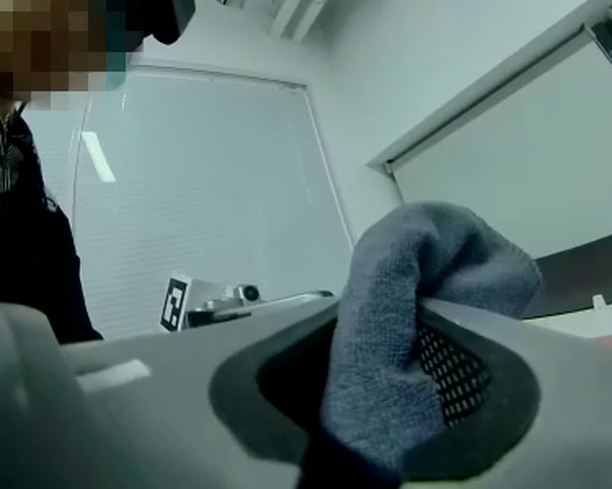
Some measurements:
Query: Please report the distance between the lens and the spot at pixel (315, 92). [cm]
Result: I'd say 138.8 cm.
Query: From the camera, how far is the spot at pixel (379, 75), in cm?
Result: 114.6 cm or so.
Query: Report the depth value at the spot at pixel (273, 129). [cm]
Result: Depth: 124.7 cm.
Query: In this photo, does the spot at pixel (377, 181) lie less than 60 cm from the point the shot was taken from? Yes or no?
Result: no
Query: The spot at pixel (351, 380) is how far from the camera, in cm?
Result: Roughly 9.0 cm.
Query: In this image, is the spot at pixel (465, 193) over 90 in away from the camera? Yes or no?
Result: no
